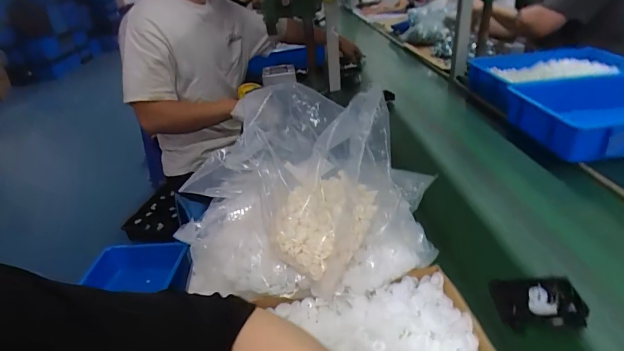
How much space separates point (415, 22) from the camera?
53.16 inches

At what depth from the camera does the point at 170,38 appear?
83.7 cm

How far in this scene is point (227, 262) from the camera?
49.4cm

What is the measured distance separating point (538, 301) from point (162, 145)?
96.0 cm

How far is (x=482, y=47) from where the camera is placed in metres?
1.180

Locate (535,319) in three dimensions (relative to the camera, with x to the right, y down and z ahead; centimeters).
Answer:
(28.2, 18.2, 46.7)

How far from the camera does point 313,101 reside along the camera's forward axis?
0.529 meters

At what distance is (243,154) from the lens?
1.623 feet

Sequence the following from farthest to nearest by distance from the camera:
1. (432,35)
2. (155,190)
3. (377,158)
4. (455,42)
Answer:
1. (155,190)
2. (432,35)
3. (455,42)
4. (377,158)

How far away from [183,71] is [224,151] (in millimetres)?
534

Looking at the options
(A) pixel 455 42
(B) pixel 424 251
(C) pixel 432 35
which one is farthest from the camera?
(C) pixel 432 35

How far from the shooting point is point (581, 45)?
969 millimetres

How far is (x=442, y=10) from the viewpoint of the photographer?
130.1 cm

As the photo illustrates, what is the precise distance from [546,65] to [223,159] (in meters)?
0.946

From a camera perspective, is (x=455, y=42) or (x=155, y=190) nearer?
(x=455, y=42)

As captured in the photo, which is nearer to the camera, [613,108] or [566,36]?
[613,108]

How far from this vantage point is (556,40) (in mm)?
969

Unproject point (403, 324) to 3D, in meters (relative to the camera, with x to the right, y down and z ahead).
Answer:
(0.103, 0.168, 0.417)

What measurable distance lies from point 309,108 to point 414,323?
1.041 feet

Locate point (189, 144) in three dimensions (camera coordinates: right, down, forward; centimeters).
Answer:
(-34.5, -8.7, 103.9)

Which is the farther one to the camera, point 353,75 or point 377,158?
point 353,75

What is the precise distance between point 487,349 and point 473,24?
0.964 metres

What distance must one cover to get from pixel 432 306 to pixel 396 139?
636 mm
